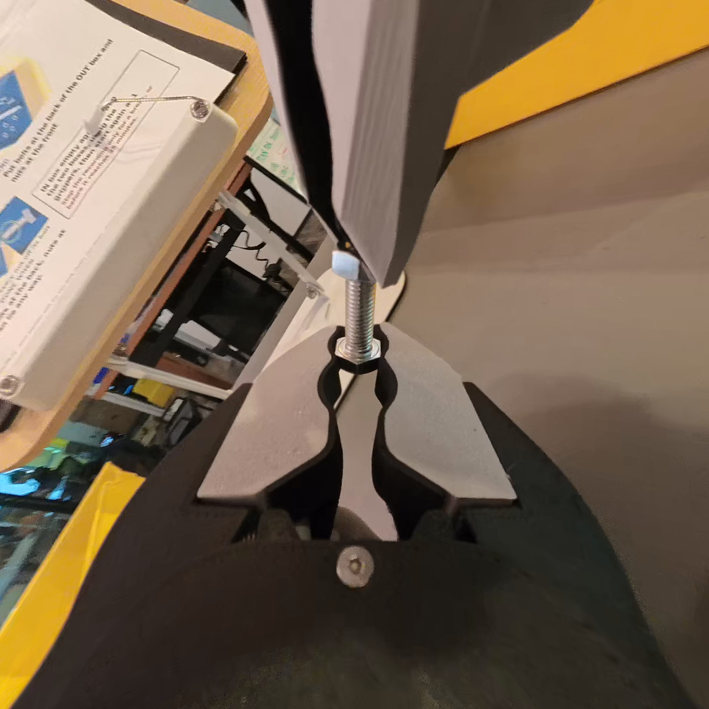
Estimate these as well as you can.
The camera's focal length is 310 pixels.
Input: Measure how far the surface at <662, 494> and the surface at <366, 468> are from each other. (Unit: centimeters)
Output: ~14.0 cm.
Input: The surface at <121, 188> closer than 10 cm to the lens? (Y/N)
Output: N.
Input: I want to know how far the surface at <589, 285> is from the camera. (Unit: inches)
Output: ~6.0 in.
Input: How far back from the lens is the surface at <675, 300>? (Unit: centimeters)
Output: ~12.6 cm.
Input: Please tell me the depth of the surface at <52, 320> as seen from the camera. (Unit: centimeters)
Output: ~17.0 cm.
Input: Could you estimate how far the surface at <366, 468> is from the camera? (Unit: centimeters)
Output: ~20.0 cm.
